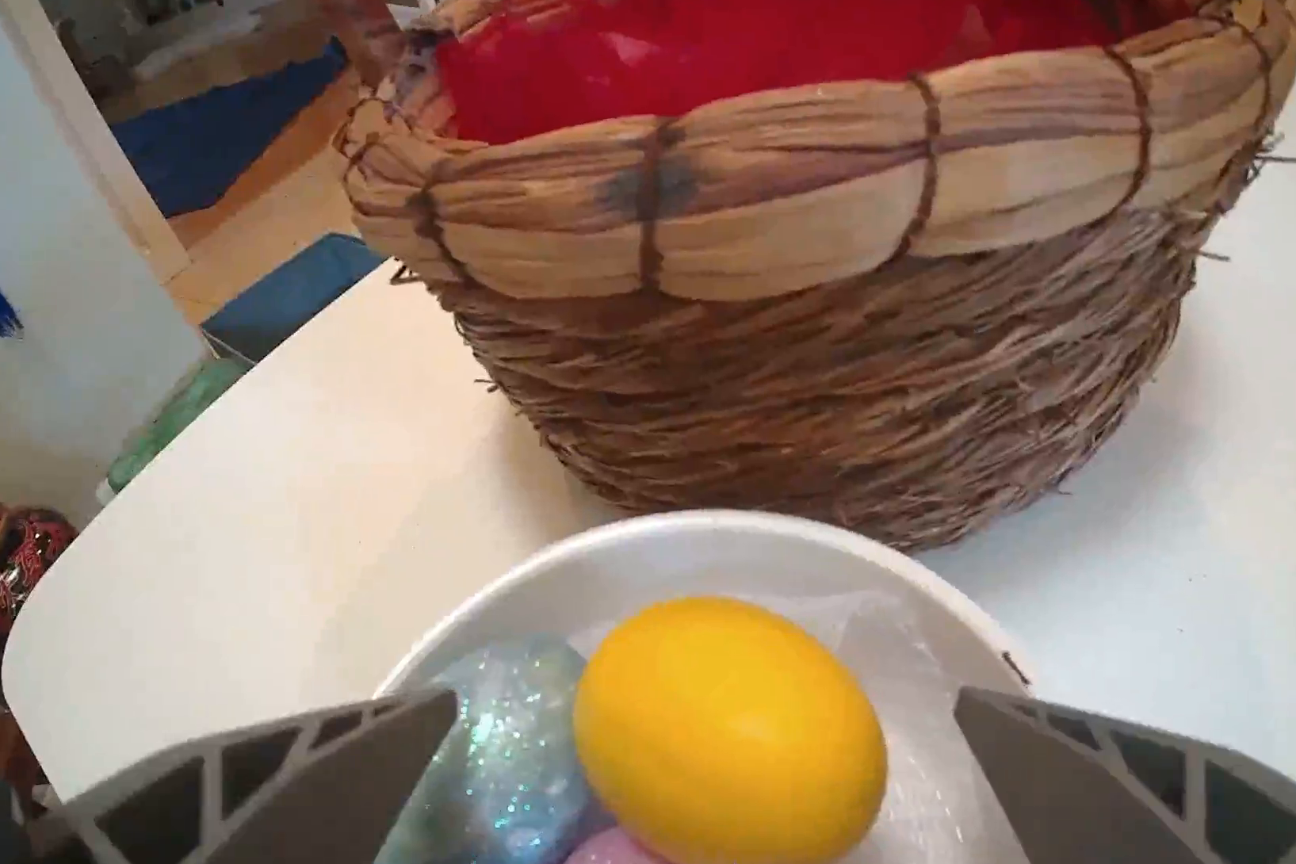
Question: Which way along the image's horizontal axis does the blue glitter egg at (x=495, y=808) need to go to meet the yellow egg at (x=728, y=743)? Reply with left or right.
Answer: right

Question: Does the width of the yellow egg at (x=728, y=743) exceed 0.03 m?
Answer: Yep

